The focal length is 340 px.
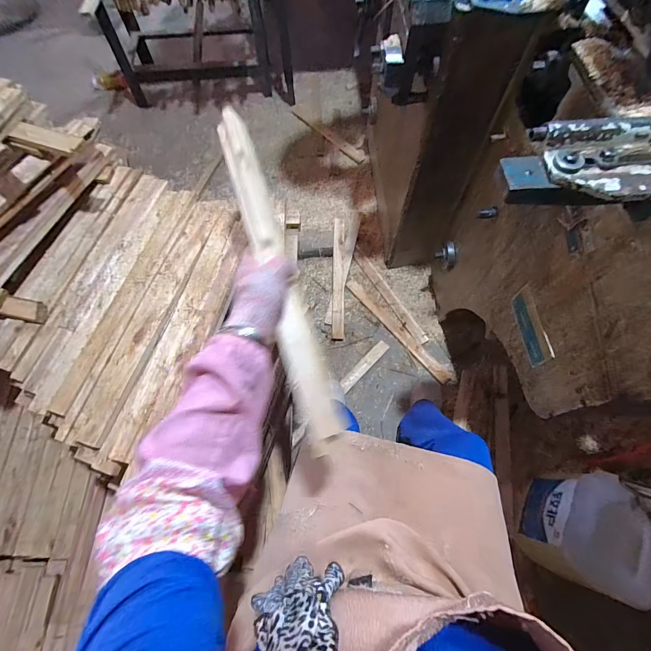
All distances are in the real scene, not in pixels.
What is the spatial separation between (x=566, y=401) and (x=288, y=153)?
55.28 inches

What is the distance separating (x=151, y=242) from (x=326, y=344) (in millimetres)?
651

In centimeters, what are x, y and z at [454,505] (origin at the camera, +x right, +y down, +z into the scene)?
(21.9, 30.4, 58.1)

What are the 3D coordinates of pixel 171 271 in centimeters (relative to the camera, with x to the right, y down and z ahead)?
(-28.9, -10.1, 64.6)

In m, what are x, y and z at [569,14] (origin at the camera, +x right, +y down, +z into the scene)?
(0.399, -0.508, 0.562)

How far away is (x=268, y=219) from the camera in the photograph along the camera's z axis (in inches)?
19.16

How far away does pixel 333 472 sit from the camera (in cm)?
57.2

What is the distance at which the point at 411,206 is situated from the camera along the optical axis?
1059 mm

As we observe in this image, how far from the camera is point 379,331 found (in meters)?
1.209

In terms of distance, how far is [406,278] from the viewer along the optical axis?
1282 mm

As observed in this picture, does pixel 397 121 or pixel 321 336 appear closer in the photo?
pixel 397 121

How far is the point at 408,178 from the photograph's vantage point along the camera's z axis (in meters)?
0.927

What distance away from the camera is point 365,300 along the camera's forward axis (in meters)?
1.250

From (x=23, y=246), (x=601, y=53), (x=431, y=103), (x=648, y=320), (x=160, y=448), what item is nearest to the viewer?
(x=160, y=448)

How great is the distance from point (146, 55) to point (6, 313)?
1538mm

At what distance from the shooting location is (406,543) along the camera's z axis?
524 millimetres

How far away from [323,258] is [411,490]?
36.22 inches

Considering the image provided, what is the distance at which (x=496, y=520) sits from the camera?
560 mm

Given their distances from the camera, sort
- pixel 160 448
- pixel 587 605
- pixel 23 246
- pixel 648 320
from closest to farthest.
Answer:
1. pixel 160 448
2. pixel 648 320
3. pixel 23 246
4. pixel 587 605

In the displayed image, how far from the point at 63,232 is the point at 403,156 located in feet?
2.868

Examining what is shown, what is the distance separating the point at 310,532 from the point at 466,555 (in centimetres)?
25.2

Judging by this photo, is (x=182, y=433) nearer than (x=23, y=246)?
Yes
